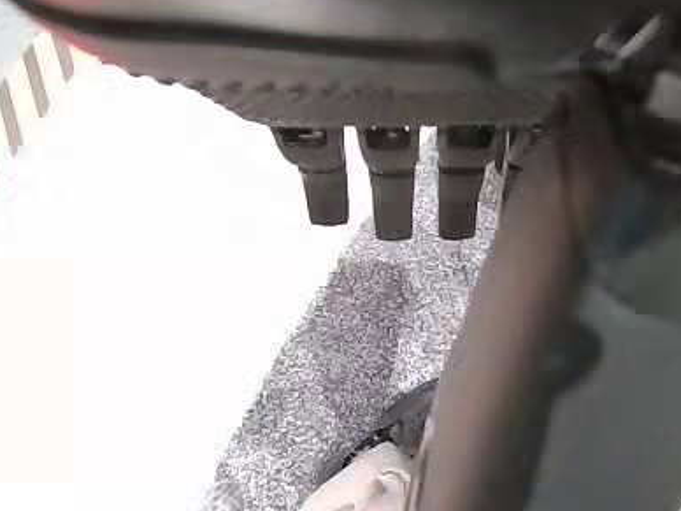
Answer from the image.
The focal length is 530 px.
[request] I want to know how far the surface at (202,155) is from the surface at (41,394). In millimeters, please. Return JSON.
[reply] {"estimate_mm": 299}
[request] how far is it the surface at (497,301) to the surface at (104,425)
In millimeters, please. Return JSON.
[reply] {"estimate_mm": 601}
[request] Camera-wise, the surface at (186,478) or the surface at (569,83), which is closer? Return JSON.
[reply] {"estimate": "surface at (569,83)"}
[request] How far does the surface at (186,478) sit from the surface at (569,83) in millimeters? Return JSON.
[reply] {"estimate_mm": 589}
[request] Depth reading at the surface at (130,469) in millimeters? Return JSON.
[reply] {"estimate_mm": 572}
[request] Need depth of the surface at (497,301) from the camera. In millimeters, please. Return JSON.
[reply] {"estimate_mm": 67}
